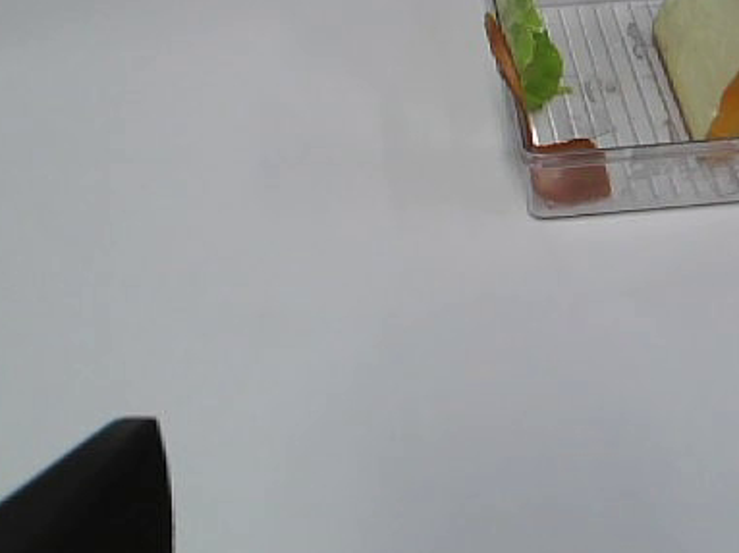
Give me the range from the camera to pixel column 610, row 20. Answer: 56.3 cm
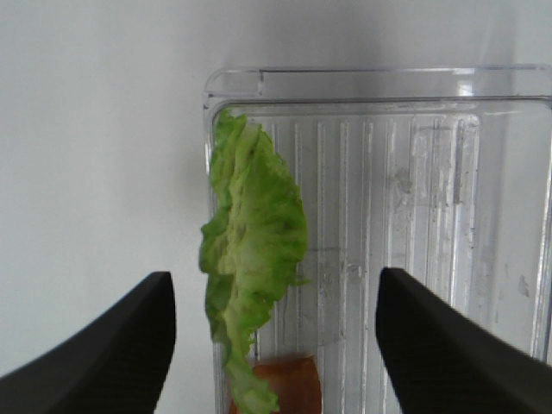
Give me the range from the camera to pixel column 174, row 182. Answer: 20.2 cm
